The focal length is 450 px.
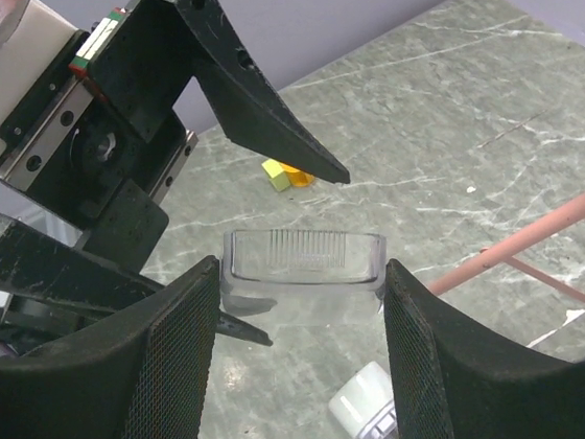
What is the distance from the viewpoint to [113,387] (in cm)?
7.3

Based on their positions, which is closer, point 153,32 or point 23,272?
point 23,272

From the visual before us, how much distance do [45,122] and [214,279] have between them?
8.8 centimetres

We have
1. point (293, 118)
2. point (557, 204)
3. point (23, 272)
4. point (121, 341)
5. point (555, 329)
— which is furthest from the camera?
point (557, 204)

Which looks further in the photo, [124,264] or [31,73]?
[124,264]

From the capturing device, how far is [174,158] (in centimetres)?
24.4

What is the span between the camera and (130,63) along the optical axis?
17.8 cm

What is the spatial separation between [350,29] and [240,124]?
58.6 centimetres

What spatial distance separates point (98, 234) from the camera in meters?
0.200

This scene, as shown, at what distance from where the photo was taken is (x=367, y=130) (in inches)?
24.72

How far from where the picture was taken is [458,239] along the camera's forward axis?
50.1 cm

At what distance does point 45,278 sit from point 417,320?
125mm

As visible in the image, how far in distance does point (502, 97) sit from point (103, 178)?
21.90 inches

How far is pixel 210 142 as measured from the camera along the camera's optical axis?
0.703 meters

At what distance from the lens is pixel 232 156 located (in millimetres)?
674

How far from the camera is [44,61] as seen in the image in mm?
161

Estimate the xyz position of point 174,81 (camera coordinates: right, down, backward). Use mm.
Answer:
(-52, -62, -204)

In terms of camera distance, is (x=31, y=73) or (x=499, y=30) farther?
(x=499, y=30)

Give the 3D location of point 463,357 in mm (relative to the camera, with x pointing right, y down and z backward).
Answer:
(26, 21, -67)

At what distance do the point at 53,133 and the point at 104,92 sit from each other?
2.4cm

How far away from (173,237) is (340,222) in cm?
22.7

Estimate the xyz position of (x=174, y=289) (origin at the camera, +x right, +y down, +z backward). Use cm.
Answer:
(-2.9, 1.7, -11.5)

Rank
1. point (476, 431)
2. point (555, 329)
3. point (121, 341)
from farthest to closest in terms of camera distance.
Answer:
1. point (555, 329)
2. point (121, 341)
3. point (476, 431)
